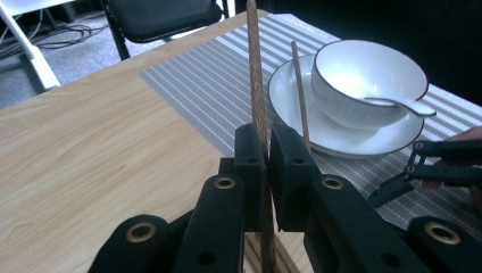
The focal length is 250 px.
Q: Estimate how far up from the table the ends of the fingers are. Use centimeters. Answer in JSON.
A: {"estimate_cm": 13.3}
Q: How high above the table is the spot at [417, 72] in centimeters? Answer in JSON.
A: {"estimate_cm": 7.0}
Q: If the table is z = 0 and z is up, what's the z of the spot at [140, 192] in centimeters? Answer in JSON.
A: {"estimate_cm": 0.0}
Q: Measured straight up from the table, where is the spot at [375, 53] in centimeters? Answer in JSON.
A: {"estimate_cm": 6.6}
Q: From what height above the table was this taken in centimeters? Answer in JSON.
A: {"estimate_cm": 22.4}
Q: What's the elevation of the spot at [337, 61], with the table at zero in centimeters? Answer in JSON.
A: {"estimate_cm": 5.5}
